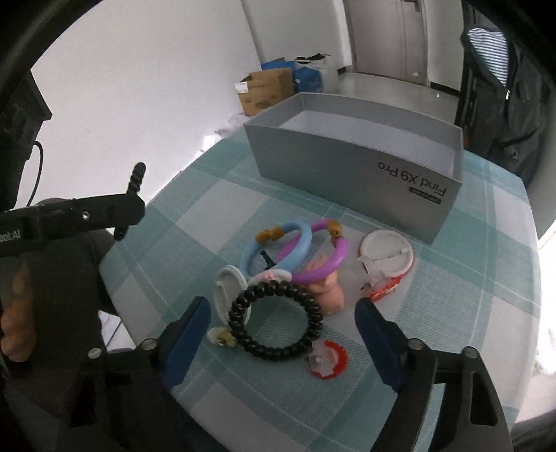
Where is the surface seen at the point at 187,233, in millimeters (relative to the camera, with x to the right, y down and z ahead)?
(-95, -8, 195)

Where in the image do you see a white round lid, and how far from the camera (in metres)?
(386,252), 0.141 metres

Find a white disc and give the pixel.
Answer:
(231, 290)

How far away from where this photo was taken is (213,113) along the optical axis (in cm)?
94.7

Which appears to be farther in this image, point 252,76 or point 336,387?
point 252,76

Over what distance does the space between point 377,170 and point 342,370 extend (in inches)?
4.97

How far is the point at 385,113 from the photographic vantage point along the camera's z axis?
169 mm

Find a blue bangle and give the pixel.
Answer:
(278, 249)

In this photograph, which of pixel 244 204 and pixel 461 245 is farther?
pixel 244 204

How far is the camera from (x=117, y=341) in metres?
0.586

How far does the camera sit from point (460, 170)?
0.098 metres

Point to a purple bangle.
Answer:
(330, 261)

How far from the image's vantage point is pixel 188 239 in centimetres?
19.1

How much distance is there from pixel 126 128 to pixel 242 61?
0.737m

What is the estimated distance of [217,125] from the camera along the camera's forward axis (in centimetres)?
100.3

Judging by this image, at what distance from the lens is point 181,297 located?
0.156 metres

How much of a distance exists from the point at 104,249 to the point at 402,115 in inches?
15.20

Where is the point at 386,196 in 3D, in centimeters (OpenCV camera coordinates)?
(7.3, -3.2, 13.7)

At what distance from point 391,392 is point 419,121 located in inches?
8.65

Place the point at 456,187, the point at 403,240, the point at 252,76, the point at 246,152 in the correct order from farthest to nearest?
the point at 252,76 → the point at 246,152 → the point at 403,240 → the point at 456,187

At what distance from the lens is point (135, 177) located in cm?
10.7
